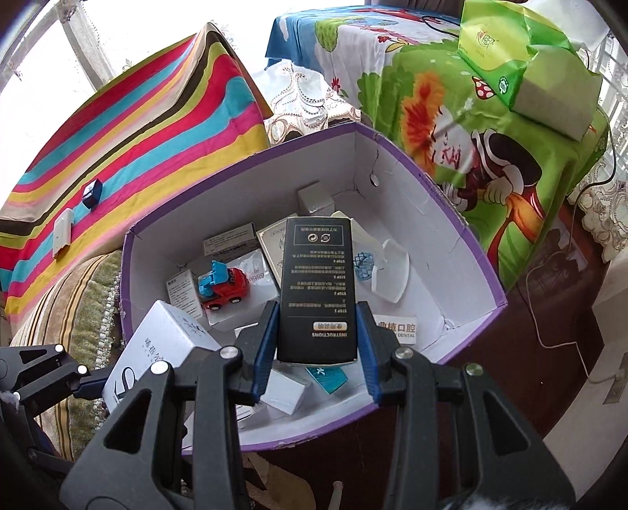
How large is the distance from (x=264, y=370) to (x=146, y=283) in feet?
0.75

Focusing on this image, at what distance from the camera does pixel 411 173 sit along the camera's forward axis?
0.22m

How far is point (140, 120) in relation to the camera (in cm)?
39.8

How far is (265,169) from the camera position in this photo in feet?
0.83

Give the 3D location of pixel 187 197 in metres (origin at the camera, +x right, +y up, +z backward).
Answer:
(-0.141, 0.052, -0.231)

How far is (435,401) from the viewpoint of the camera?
0.05 metres

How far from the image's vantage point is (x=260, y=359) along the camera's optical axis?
0.252 feet

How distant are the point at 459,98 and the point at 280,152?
189mm

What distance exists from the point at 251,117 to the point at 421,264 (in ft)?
0.91

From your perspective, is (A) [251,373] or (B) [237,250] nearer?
(A) [251,373]

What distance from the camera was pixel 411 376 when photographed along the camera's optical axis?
2.50 inches

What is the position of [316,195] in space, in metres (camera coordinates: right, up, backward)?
(-0.002, 0.061, -0.290)

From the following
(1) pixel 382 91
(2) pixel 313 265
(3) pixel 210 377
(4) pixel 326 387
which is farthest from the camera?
(1) pixel 382 91

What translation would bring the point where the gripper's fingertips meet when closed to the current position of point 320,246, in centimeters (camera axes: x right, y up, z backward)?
(0.0, 3.6, -0.1)

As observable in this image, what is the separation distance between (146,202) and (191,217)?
71mm

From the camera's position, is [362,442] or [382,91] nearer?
[382,91]

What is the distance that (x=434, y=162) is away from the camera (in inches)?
9.22

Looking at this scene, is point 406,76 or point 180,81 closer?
point 406,76

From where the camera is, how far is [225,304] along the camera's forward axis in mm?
241

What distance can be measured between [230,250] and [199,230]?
0.05 m

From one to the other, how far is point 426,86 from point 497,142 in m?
0.09

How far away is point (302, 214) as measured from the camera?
12.16 inches

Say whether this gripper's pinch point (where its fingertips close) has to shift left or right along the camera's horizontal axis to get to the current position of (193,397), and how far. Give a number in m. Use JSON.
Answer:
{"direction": "left", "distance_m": 0.043}

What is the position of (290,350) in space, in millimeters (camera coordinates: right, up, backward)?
(-13, -48, -103)

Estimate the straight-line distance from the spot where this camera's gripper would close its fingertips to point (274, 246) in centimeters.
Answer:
14.0

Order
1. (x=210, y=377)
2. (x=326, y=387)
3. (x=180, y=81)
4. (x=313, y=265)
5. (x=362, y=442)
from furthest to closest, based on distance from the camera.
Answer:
(x=362, y=442)
(x=180, y=81)
(x=326, y=387)
(x=313, y=265)
(x=210, y=377)

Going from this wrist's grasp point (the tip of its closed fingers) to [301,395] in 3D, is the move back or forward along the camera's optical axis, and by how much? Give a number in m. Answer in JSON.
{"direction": "forward", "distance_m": 0.062}
